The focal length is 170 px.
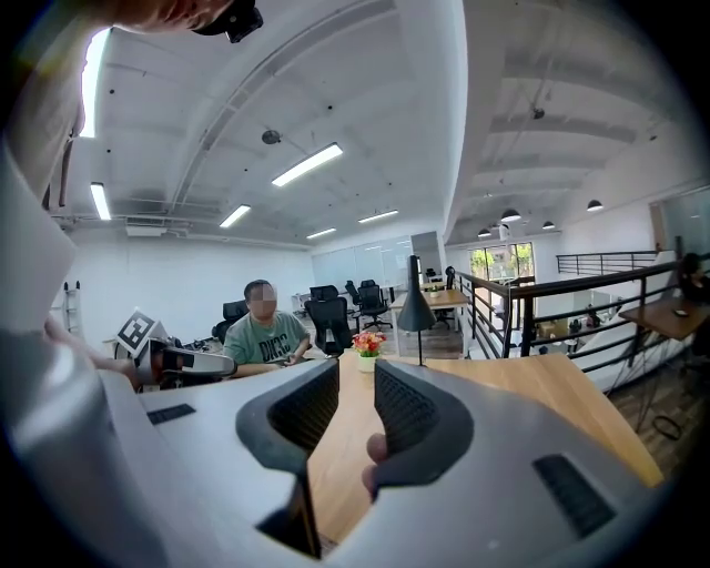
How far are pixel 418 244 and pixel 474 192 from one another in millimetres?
2356

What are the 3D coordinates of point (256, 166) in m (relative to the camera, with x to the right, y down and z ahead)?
(-1.954, -2.234, 2.632)

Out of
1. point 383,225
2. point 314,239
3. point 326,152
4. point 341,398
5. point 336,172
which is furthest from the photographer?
point 314,239

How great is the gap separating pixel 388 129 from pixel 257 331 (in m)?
3.421

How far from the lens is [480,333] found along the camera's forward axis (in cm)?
176.2

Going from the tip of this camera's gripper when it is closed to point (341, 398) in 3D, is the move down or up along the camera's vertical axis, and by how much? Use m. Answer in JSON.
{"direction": "down", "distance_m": 0.415}

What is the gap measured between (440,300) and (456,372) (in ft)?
5.324

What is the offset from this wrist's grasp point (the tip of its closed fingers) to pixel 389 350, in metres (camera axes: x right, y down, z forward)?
(0.538, 1.043, 2.376)

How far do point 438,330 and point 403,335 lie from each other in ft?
2.168

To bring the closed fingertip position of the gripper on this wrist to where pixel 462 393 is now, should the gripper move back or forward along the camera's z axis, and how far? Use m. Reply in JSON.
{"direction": "back", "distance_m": 0.047}

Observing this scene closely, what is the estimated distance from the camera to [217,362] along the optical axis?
7.31 inches

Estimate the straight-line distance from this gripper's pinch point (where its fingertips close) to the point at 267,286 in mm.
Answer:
1066

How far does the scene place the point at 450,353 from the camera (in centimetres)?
195.1

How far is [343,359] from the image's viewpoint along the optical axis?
90.0 centimetres

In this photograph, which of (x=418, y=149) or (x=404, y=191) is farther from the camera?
(x=404, y=191)

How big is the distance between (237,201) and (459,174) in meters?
4.826

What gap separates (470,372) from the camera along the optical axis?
22.80 inches

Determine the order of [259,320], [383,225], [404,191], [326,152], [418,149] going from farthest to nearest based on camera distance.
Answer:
[383,225] > [404,191] > [418,149] > [326,152] > [259,320]

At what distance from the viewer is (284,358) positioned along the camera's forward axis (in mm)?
1005

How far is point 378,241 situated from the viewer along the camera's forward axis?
18.224 feet

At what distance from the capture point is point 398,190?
4486mm

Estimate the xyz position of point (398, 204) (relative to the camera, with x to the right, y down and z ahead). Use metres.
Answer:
(1.389, -2.463, 5.076)

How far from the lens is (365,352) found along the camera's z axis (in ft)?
2.492

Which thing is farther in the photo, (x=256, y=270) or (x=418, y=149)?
(x=256, y=270)

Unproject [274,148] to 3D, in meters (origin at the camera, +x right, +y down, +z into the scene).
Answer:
(-1.420, -2.306, 2.290)

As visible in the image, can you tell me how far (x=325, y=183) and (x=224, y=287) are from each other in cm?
397.8

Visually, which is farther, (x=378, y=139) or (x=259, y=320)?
(x=378, y=139)
